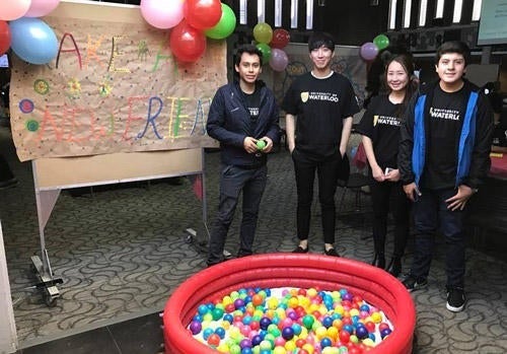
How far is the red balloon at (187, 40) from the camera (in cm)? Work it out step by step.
Opposite edges: (185, 22), (185, 64)
Physical size ≈ 27.9 cm
Apparent size = 64 - 22 = 42 px
Focal length ≈ 440 px
Depth = focal length · physical size / apparent size = 440 · 27.9 / 42 = 292.3 cm
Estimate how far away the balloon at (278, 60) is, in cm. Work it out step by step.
Opposite edges: (278, 48), (278, 71)
Physical size ≈ 35.4 cm
Apparent size = 71 - 48 = 23 px
Depth = focal length · physical size / apparent size = 440 · 35.4 / 23 = 677.2 cm
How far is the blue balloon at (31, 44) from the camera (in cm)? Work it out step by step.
Opposite edges: (10, 44), (58, 44)
Physical size ≈ 26.6 cm
Apparent size = 58 - 10 = 48 px
Depth = focal length · physical size / apparent size = 440 · 26.6 / 48 = 243.8 cm
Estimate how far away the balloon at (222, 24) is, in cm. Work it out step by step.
Opposite edges: (228, 5), (209, 38)
Physical size ≈ 26.1 cm
Apparent size = √((228 - 209)² + (38 - 5)²) = 38 px
Depth = focal length · physical size / apparent size = 440 · 26.1 / 38 = 302.2 cm
